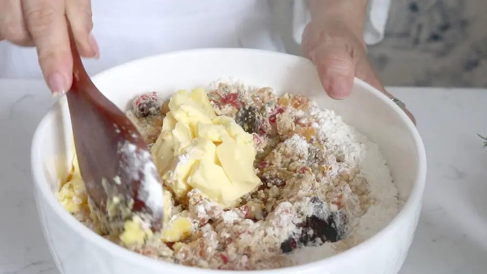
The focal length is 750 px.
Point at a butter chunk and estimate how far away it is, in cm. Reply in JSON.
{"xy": [204, 151], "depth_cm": 49.2}
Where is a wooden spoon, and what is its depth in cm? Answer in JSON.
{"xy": [112, 157], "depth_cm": 45.0}
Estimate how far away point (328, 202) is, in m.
0.490
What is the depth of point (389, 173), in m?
0.527
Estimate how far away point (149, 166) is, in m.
0.440
